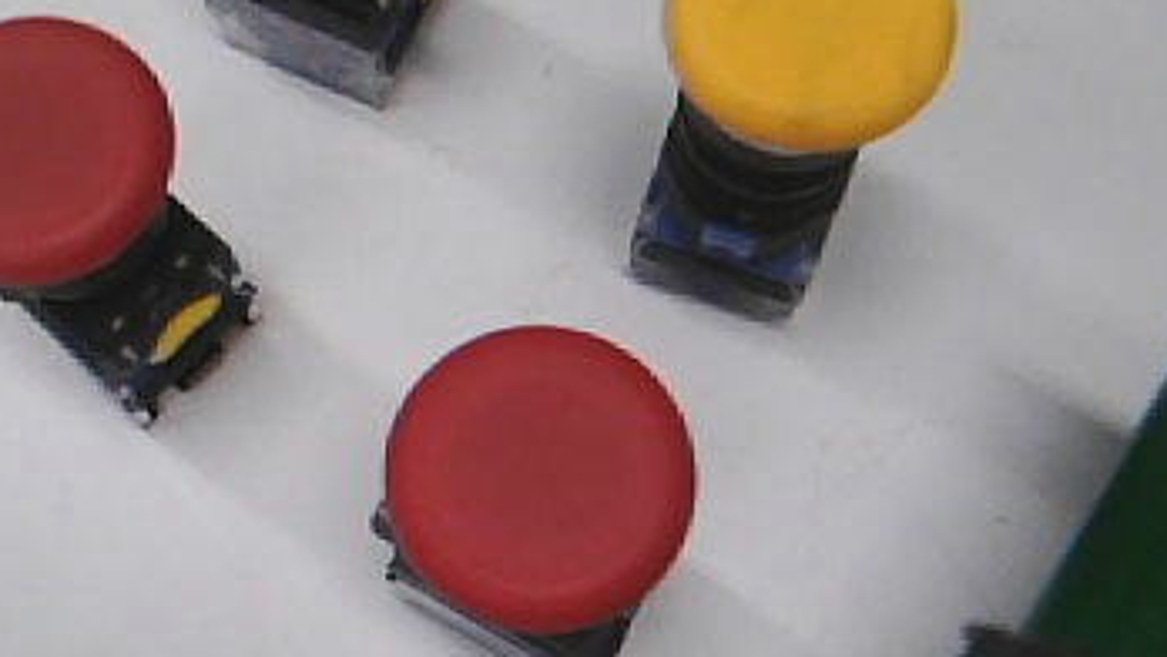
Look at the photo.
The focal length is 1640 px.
Input: In the real world, how wide is the red button at (541,454), in centimeters? Digits only.
Output: 3.7
Input: How far from the red button at (541,454) is the yellow mushroom-head push button at (809,8), in centimeters? Digits only.
Output: 7.0
